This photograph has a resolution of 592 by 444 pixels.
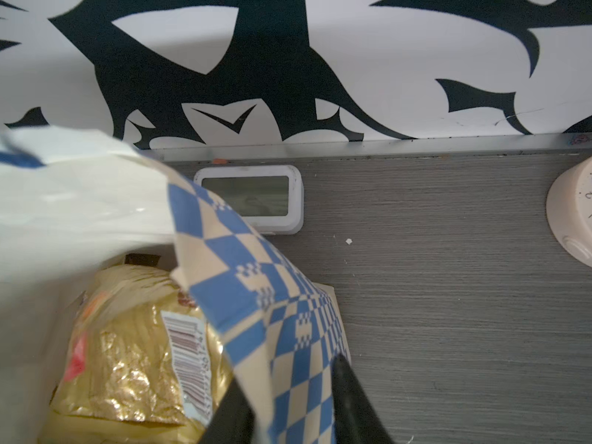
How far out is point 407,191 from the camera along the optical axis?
323 mm

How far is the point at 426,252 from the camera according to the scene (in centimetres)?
29.9

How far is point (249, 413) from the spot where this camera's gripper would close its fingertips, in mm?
38

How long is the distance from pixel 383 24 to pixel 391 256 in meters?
0.226

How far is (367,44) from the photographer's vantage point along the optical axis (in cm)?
23.2

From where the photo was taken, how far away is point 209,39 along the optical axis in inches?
9.57

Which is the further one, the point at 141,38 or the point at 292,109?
the point at 292,109

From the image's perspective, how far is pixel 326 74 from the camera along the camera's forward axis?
267 mm

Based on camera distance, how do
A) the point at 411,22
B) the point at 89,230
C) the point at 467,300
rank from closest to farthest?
the point at 89,230
the point at 411,22
the point at 467,300

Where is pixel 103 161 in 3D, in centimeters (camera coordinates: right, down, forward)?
(-5.8, -1.7, 7.9)

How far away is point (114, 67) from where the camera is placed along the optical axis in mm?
287

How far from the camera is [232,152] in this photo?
405mm

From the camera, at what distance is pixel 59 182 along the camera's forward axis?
0.290 ft

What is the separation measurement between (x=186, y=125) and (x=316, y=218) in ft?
0.753

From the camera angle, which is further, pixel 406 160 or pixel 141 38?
pixel 406 160

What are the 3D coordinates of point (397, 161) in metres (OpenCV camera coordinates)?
(0.141, -0.079, 0.339)

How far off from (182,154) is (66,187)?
364 mm

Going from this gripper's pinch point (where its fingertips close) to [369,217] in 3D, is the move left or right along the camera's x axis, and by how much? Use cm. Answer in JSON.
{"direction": "right", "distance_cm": 9.2}

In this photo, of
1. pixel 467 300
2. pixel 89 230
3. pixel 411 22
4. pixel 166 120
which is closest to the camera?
pixel 89 230

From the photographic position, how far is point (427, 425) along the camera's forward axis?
0.259 m

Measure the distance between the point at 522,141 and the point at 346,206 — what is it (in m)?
0.248

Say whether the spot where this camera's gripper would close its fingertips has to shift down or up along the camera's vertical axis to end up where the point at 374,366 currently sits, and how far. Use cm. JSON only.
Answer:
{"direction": "down", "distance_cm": 10.4}

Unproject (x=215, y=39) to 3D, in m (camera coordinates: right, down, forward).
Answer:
(-0.076, -0.163, 0.244)

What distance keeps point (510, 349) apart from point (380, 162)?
9.93 inches

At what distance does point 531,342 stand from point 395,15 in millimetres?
336

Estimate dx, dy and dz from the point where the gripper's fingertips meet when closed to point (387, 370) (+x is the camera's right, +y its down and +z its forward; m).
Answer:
(0.100, 0.107, 0.183)

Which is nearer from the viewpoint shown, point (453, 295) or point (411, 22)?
point (411, 22)
